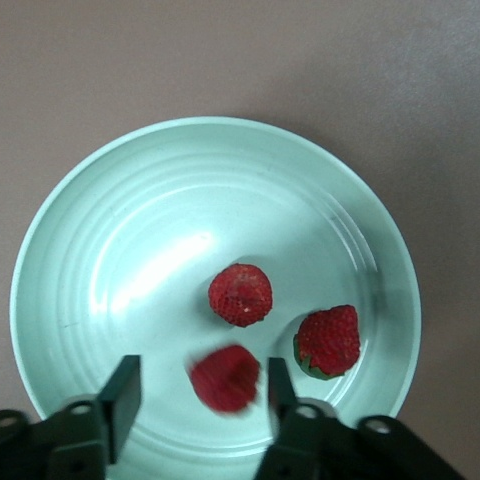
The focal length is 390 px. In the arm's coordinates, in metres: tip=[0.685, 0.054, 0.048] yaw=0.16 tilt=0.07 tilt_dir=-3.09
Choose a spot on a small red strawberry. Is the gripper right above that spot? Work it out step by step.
Small red strawberry: pixel (239, 292)
Where the gripper would land: (210, 367)
Error right in the image ≈ 0.014 m
Error up in the image ≈ 0.038 m
Image right, in the arm's axes = (cos(yaw), sin(yaw)) = (cos(0.16), sin(0.16)) = (0.987, 0.159)
Image up, in the arm's axes = (-sin(yaw), cos(yaw)) = (-0.159, 0.987)
Move = error right * image right + error up * image up = 0.014 * (0.987, 0.159) + 0.038 * (-0.159, 0.987) = (0.008, 0.040) m
Target = tip + move = (0.685, 0.054) + (0.008, 0.040) = (0.693, 0.094) m
Length of the move = sqrt(0.008^2 + 0.040^2) = 0.041 m
Lined up (within 0.02 m)? 0.041 >= 0.02, so no
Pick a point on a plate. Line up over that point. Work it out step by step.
Plate: pixel (186, 197)
Where the gripper would land: (210, 367)
Error right in the image ≈ -0.012 m
Error up in the image ≈ 0.084 m
Image right, in the arm's axes = (cos(yaw), sin(yaw)) = (cos(0.16), sin(0.16)) = (0.987, 0.159)
Image up, in the arm's axes = (-sin(yaw), cos(yaw)) = (-0.159, 0.987)
Move = error right * image right + error up * image up = -0.012 * (0.987, 0.159) + 0.084 * (-0.159, 0.987) = (-0.025, 0.081) m
Target = tip + move = (0.685, 0.054) + (-0.025, 0.081) = (0.660, 0.135) m
Length of the move = sqrt((-0.025)^2 + 0.081^2) = 0.085 m
Lined up before the move (within 0.02 m)? 0.085 >= 0.02, so no
